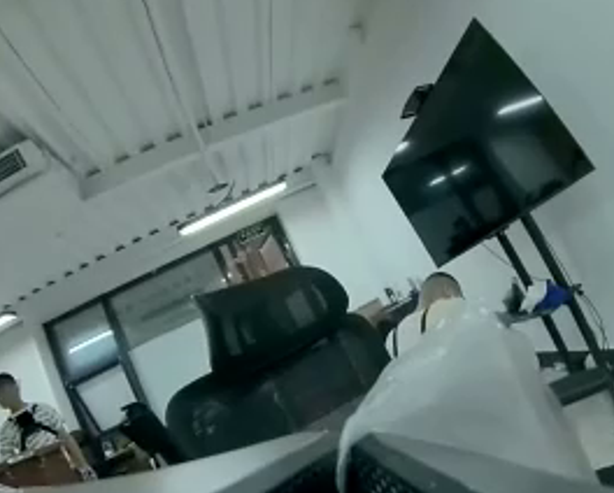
Please report the distance between the lens and the surface at (129, 340). Roughly is fine.
3.7m

The surface at (352, 380) is how far from the surface at (191, 261)? Roughly is fine.
3.6m

Depth estimate for the surface at (52, 108), please. Roughly is fine.
1.8m

